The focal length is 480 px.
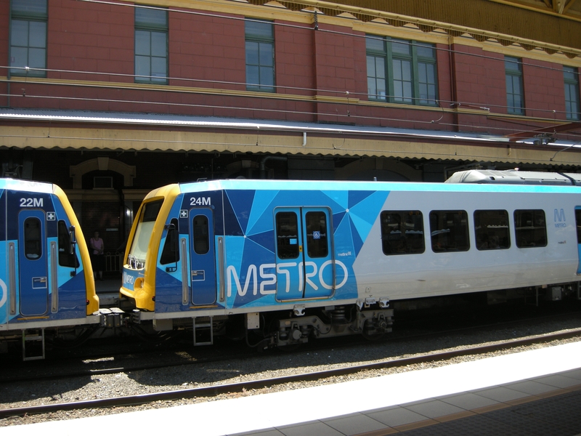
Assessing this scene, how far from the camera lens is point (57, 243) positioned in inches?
294

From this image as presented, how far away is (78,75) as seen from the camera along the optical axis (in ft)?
41.2

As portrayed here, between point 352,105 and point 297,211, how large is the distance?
7.42 m

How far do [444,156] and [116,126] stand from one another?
8695mm

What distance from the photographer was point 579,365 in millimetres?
7410

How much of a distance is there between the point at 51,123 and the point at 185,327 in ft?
17.7

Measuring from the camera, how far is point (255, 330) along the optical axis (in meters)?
9.09

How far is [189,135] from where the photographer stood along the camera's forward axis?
11.1 meters

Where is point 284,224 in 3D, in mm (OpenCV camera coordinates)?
(-109, 122, 8555)

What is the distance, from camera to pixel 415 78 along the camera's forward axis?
16.3 m

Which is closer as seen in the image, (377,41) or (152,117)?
(152,117)

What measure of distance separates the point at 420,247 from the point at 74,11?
1062 centimetres

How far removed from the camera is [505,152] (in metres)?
14.7

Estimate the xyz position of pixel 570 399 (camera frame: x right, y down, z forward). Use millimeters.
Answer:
(3293, 2131, 5688)

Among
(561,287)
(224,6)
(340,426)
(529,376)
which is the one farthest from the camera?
(224,6)

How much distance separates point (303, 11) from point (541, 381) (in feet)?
39.8

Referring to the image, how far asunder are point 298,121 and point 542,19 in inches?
423

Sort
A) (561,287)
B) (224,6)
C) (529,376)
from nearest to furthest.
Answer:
(529,376)
(561,287)
(224,6)

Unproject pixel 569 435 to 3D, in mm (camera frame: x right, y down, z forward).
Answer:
(2676, 2084, 4633)

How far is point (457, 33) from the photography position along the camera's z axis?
1670cm

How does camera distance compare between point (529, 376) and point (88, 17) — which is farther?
point (88, 17)

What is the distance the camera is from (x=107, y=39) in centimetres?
1290

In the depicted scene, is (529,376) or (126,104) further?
(126,104)
